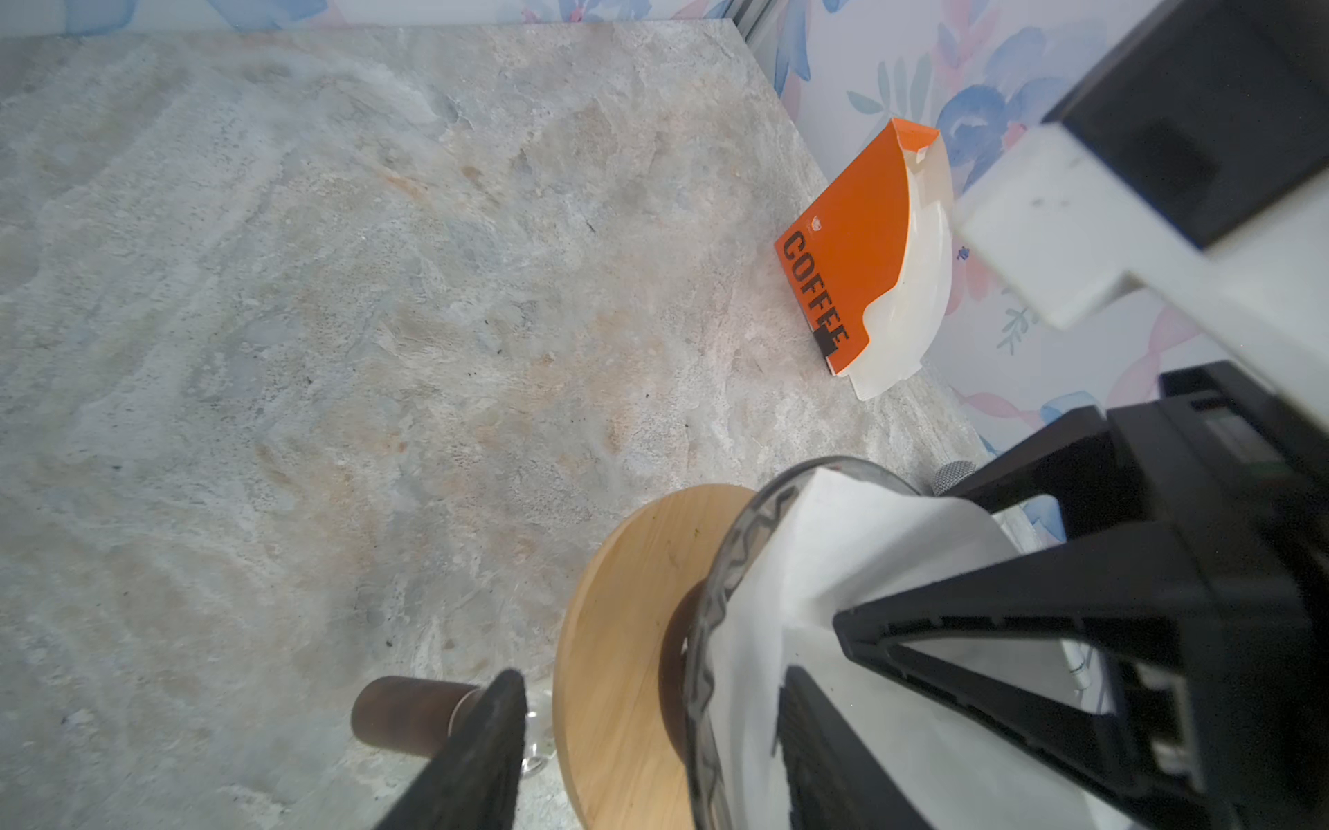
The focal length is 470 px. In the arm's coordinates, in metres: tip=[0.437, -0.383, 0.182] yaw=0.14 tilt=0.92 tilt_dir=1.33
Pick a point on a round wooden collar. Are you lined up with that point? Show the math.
Round wooden collar: at (618, 647)
Spot straight below the gripper: (577, 671)
Offset right in the image ≈ 0.012 m
Offset up in the image ≈ 0.005 m
Image right, in the arm's axes = (cos(yaw), sin(yaw)) = (cos(0.14), sin(0.14)) = (0.990, 0.140)
Image up, in the arm's axes = (-sin(yaw), cos(yaw)) = (-0.140, 0.990)
Move = offset right · image right + offset up · image up = 0.012 · (0.990, 0.140) + 0.005 · (-0.140, 0.990) = (0.011, 0.007) m
New position = tip + move = (0.437, -0.383) + (0.011, 0.007) = (0.448, -0.376) m
Length of the move = √(0.011² + 0.007²) = 0.013 m
Lined up (within 0.02 m)? 0.013 < 0.02, so yes
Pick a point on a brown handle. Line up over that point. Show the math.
Brown handle: at (402, 714)
Spot straight below the gripper: (577, 671)
Offset right in the image ≈ -0.042 m
Offset up in the image ≈ -0.015 m
Image right, in the arm's axes = (cos(yaw), sin(yaw)) = (cos(0.14), sin(0.14)) = (0.990, 0.140)
Image up, in the arm's axes = (-sin(yaw), cos(yaw)) = (-0.140, 0.990)
Move = offset right · image right + offset up · image up = -0.042 · (0.990, 0.140) + (-0.015) · (-0.140, 0.990) = (-0.039, -0.021) m
New position = tip + move = (0.437, -0.383) + (-0.039, -0.021) = (0.398, -0.404) m
Length of the move = √((-0.039)² + (-0.021)²) = 0.044 m
Lined up to begin with (within 0.02 m)? 0.044 ≥ 0.02, so no
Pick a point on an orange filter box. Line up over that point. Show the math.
Orange filter box: at (855, 245)
Spot straight below the gripper: (577, 671)
Offset right in the image ≈ 0.223 m
Offset up in the image ≈ 0.260 m
Image right, in the arm's axes = (cos(yaw), sin(yaw)) = (cos(0.14), sin(0.14)) = (0.990, 0.140)
Image up, in the arm's axes = (-sin(yaw), cos(yaw)) = (-0.140, 0.990)
Move = offset right · image right + offset up · image up = 0.223 · (0.990, 0.140) + 0.260 · (-0.140, 0.990) = (0.184, 0.289) m
New position = tip + move = (0.437, -0.383) + (0.184, 0.289) = (0.621, -0.094) m
Length of the move = √(0.184² + 0.289²) = 0.343 m
Lined up to begin with (within 0.02 m)? 0.343 ≥ 0.02, so no
